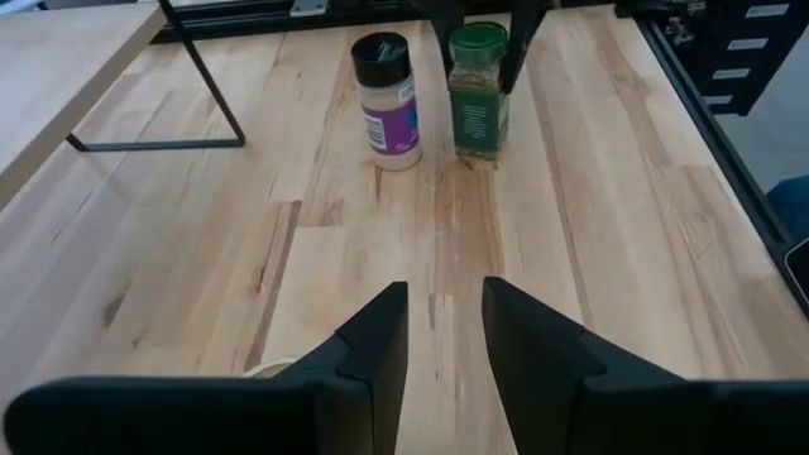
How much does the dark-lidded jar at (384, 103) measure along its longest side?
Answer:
About 117 millimetres
